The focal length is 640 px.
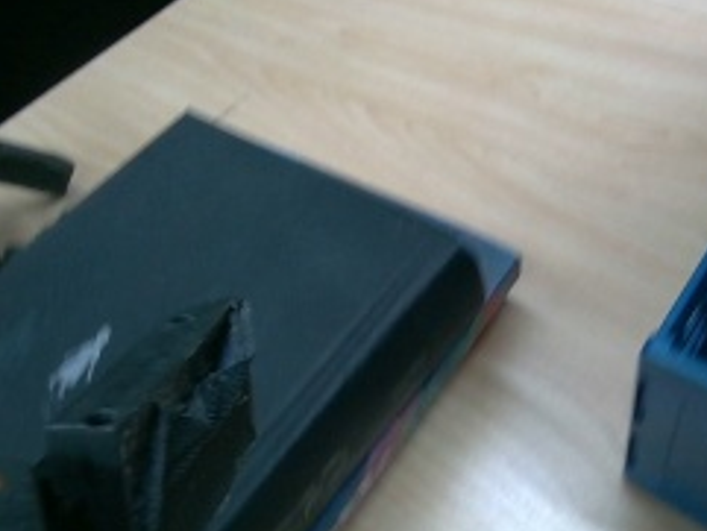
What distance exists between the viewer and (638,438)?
0.180 meters

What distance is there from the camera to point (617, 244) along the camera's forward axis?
0.271 meters

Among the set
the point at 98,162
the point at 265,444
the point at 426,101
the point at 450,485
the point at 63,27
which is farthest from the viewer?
the point at 63,27

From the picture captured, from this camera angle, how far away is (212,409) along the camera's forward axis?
3.14 inches

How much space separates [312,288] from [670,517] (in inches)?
5.58

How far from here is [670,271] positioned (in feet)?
0.838

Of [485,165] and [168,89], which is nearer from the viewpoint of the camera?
[485,165]

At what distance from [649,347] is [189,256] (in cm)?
15.7

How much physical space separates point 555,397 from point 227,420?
18.3 centimetres

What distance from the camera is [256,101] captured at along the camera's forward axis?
0.409 metres

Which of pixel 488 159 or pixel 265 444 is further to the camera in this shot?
pixel 488 159

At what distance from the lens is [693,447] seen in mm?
160

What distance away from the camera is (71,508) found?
6.5 cm

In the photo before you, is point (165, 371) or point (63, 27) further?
point (63, 27)

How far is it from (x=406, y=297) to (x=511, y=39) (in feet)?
0.810

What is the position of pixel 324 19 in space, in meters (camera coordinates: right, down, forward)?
(-0.018, -0.169, 0.449)

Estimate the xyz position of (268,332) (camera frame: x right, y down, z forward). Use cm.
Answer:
(-2.6, 2.1, 20.4)

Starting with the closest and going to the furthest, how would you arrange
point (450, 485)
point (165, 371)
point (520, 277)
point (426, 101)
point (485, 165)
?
point (165, 371)
point (450, 485)
point (520, 277)
point (485, 165)
point (426, 101)

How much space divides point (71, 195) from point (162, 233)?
0.603ft

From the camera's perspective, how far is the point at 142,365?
77 mm

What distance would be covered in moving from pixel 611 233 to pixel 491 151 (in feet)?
0.268

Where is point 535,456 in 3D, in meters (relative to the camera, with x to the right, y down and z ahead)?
(0.067, 0.070, 0.224)

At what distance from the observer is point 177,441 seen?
0.073m
